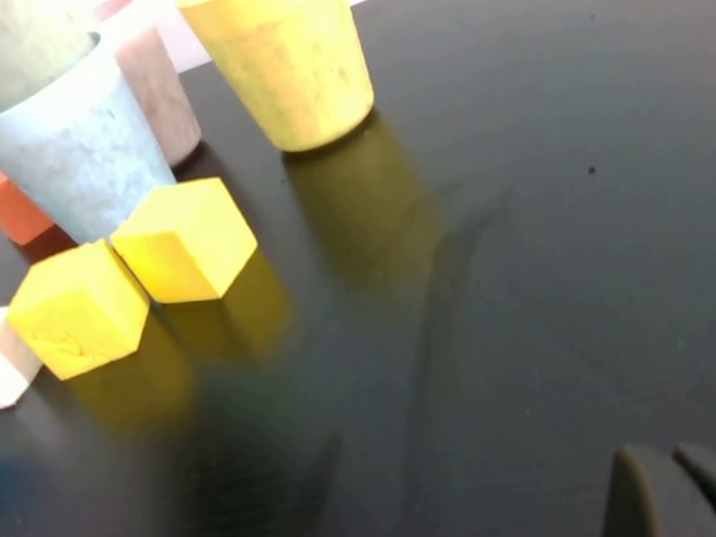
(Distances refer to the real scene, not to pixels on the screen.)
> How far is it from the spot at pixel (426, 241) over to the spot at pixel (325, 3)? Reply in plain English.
147mm or so.
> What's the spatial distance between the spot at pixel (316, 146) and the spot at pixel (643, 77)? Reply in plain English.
roughly 160mm
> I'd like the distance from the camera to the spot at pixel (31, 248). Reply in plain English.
444mm.
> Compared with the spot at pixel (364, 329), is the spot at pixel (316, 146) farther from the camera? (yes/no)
yes
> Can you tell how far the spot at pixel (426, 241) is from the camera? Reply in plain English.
Depth: 274mm.
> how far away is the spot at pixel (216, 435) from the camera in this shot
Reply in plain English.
Somewhere near 239mm.
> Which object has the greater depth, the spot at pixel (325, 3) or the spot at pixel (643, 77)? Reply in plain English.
The more distant is the spot at pixel (325, 3).
